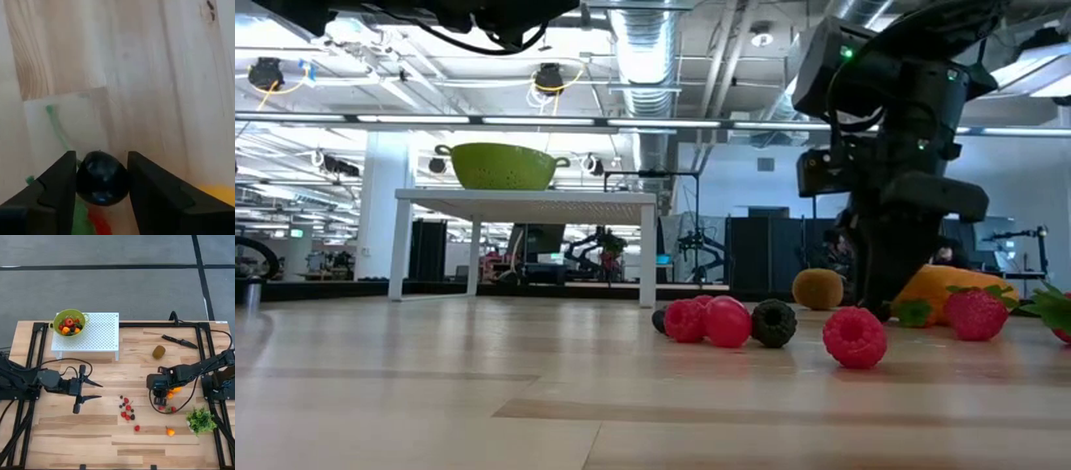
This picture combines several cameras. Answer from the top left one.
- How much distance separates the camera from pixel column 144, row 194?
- Roughly 8.2 cm
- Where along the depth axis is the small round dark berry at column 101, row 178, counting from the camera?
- Roughly 9.6 cm
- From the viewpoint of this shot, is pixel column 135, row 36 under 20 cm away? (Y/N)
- Y
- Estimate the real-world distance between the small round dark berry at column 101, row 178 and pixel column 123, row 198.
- Roughly 1.4 cm
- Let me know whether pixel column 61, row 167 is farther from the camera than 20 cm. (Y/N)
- N
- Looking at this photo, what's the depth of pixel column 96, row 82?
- Roughly 11.4 cm
